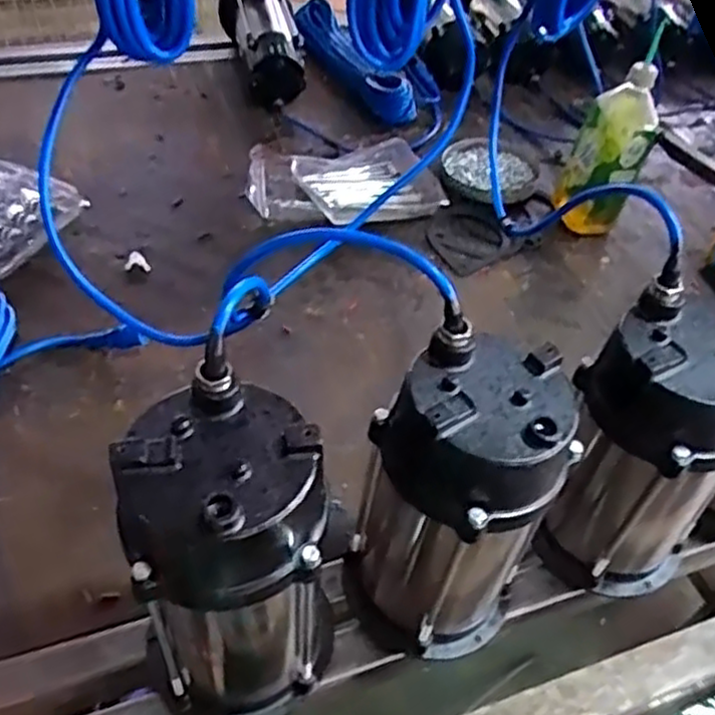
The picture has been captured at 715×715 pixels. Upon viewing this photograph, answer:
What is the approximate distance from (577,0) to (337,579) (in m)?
0.55

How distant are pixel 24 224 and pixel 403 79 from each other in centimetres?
57.0

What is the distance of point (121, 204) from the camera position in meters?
0.96

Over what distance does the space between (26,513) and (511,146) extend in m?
0.82

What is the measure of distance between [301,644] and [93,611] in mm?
186

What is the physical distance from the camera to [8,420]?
71.6cm

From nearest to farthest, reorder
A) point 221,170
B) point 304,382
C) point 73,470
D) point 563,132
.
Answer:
point 73,470 → point 304,382 → point 221,170 → point 563,132

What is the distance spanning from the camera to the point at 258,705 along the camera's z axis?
0.55 meters

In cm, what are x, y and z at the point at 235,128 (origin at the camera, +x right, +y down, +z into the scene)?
(-17.9, -33.7, 108.6)

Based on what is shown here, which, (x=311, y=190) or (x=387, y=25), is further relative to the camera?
(x=311, y=190)

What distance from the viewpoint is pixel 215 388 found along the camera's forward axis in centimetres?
42.7

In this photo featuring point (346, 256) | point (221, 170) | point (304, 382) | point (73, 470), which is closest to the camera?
point (73, 470)

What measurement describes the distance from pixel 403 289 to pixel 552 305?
18.3 centimetres

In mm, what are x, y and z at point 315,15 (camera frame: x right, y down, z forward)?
(-71, -580, 1255)

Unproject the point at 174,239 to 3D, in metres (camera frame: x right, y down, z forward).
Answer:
(-0.229, -0.147, 0.923)

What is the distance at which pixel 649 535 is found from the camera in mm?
616

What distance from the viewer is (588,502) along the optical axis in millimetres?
621

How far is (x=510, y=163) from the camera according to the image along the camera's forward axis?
1052 millimetres

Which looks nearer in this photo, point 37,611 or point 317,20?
point 37,611

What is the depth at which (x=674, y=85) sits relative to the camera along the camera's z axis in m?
1.30

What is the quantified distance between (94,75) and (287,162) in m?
0.31

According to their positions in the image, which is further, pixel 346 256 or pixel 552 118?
pixel 552 118

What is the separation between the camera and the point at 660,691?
0.61m
